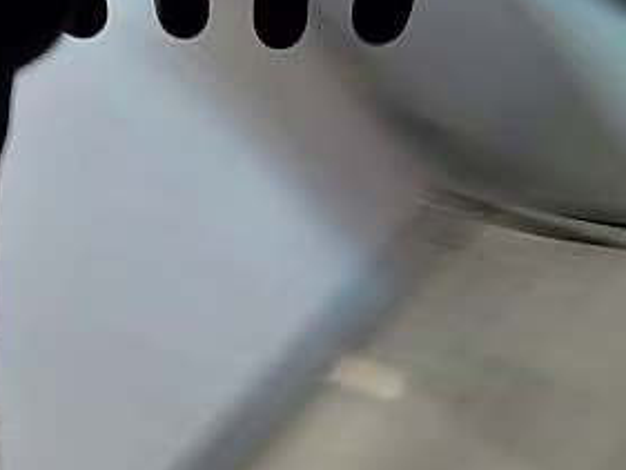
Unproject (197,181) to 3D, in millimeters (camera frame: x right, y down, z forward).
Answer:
(-191, -87, 1132)

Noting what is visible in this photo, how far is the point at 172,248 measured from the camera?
1.133 meters

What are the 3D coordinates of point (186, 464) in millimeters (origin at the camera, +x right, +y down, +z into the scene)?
(-219, 396, 1175)

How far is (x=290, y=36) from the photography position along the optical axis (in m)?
0.203

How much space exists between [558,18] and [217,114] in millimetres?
558

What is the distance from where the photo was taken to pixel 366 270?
126.7 centimetres

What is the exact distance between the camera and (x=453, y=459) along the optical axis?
877 mm

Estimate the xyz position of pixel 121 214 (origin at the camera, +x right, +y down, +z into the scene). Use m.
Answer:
(-0.307, -0.032, 1.093)

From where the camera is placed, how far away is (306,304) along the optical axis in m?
1.235

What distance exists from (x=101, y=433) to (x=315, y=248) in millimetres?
480

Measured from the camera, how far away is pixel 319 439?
105.1 cm

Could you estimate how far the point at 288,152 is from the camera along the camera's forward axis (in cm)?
118.7

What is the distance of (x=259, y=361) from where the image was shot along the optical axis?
47.83 inches

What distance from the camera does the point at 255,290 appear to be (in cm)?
119.8
